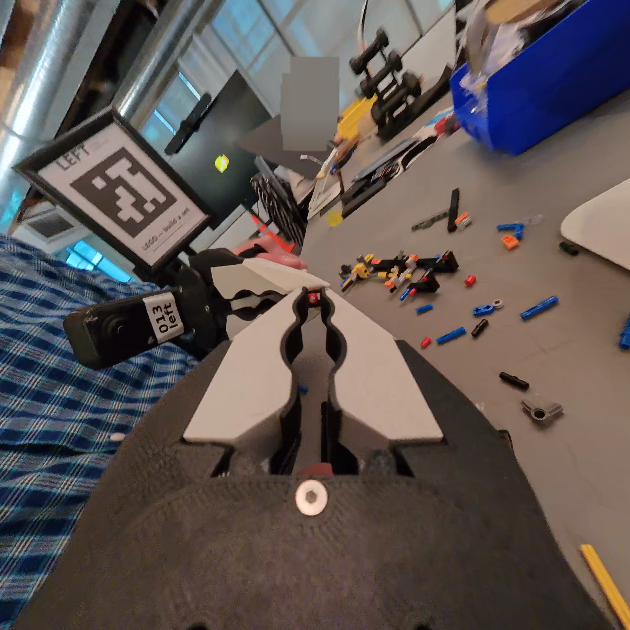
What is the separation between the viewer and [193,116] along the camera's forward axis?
10.052ft

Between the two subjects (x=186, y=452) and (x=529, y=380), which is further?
(x=529, y=380)

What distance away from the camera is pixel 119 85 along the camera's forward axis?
3589 millimetres

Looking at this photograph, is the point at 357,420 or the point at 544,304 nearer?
the point at 357,420

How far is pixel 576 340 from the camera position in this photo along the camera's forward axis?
165 millimetres

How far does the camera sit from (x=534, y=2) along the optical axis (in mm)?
147

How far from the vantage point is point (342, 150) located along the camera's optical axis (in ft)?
5.332

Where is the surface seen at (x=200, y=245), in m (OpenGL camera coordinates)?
(-1.986, 1.203, -4.603)

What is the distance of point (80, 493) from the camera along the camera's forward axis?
202mm

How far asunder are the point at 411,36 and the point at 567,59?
5214mm

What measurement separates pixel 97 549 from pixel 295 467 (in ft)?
0.739

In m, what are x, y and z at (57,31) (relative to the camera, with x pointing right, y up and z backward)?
(-2.184, 2.412, -2.245)

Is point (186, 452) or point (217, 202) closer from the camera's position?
point (186, 452)

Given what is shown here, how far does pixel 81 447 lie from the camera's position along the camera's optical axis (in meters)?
0.222

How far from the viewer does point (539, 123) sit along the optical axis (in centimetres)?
31.6

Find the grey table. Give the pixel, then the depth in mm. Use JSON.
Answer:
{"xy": [511, 358], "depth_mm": 184}

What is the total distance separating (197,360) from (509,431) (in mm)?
365

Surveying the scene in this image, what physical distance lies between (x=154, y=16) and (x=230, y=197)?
2340 mm
